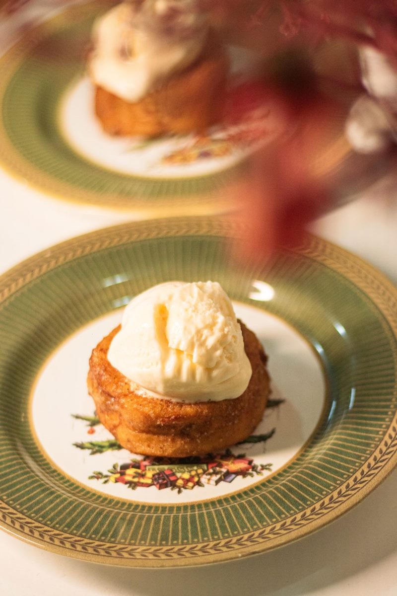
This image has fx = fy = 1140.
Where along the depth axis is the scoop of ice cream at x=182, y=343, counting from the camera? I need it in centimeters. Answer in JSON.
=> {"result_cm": 50.6}
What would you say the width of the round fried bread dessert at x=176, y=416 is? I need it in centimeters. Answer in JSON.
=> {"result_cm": 7.7}
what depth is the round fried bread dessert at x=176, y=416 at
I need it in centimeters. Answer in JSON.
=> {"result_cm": 51.5}
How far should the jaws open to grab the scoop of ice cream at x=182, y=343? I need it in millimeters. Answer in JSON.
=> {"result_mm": 62}
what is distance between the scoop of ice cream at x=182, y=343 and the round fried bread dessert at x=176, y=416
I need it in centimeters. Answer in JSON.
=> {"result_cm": 3.4}
